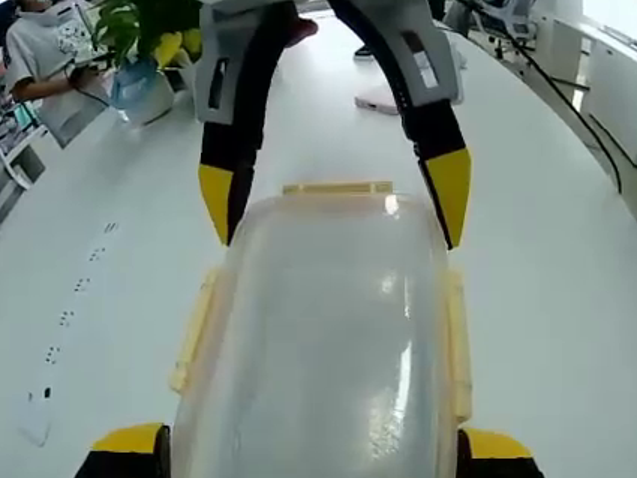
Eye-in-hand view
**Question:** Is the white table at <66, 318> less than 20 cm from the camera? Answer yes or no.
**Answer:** No

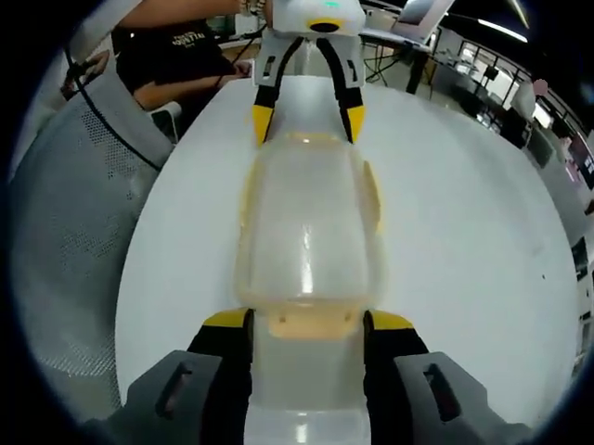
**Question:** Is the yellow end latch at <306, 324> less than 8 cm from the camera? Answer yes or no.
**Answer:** No

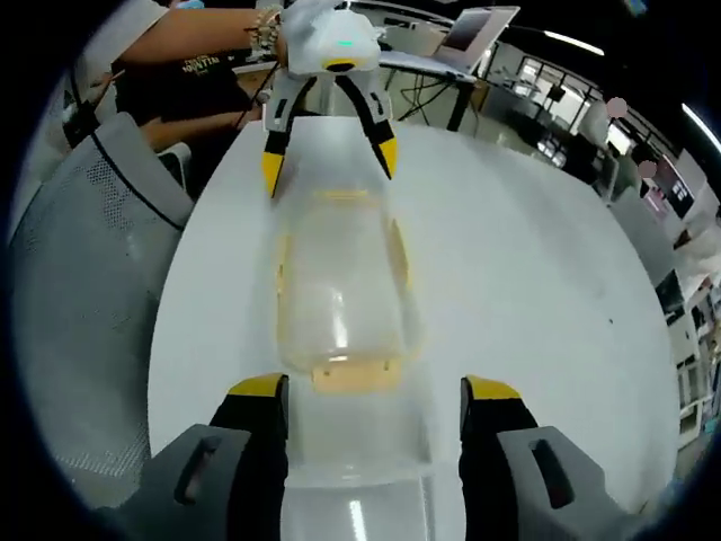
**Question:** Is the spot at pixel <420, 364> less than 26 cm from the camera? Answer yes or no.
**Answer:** Yes

